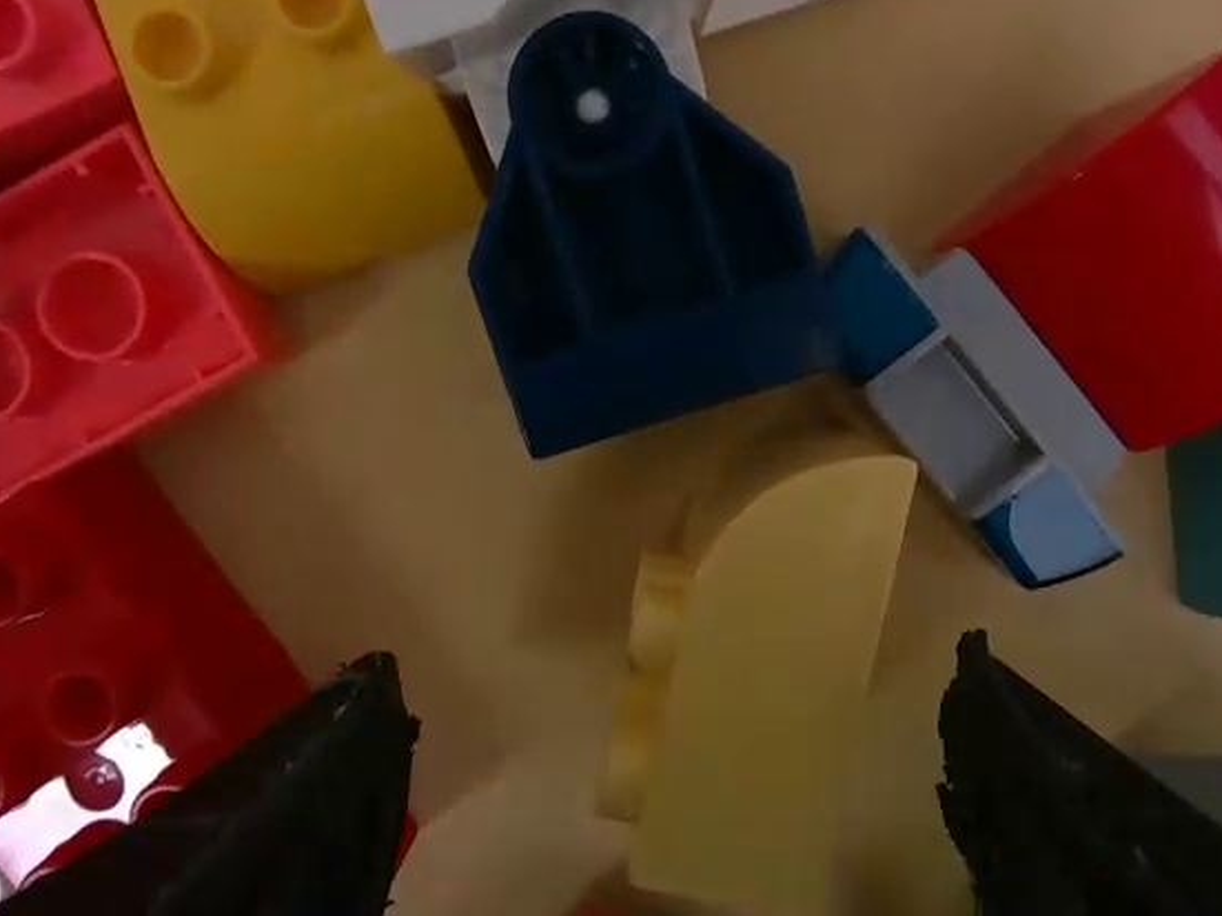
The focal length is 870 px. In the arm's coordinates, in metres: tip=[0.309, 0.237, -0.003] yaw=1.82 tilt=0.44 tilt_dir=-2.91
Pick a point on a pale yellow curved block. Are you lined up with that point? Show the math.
Pale yellow curved block: at (772, 684)
Spot straight below the gripper: (671, 706)
Offset right in the image ≈ 0.010 m
Offset up in the image ≈ 0.006 m
Image right, in the arm's axes = (cos(yaw), sin(yaw)) = (cos(1.82), sin(1.82)) = (-0.247, 0.969)
Image up, in the arm's axes = (-sin(yaw), cos(yaw)) = (-0.969, -0.247)
Move = offset right × image right + offset up × image up = 0.010 × (-0.247, 0.969) + 0.006 × (-0.969, -0.247) = (-0.008, 0.008) m
Goal = tip + move = (0.309, 0.237) + (-0.008, 0.008) = (0.301, 0.245) m
Length of the move = √((-0.008)² + 0.008²) = 0.011 m
Lined up (within 0.02 m)? 0.011 < 0.02, so yes
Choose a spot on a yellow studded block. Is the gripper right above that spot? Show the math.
Yellow studded block: at (269, 98)
Spot straight below the gripper: (671, 706)
Offset right in the image ≈ -0.043 m
Offset up in the image ≈ 0.067 m
Image right, in the arm's axes = (cos(yaw), sin(yaw)) = (cos(1.82), sin(1.82)) = (-0.247, 0.969)
Image up, in the arm's axes = (-sin(yaw), cos(yaw)) = (-0.969, -0.247)
Move = offset right × image right + offset up × image up = -0.043 × (-0.247, 0.969) + 0.067 × (-0.969, -0.247) = (-0.054, -0.058) m
Goal = tip + move = (0.309, 0.237) + (-0.054, -0.058) = (0.255, 0.179) m
Length of the move = √((-0.054)² + (-0.058)²) = 0.079 m
Lined up (within 0.02 m)? 0.079 ≥ 0.02, so no
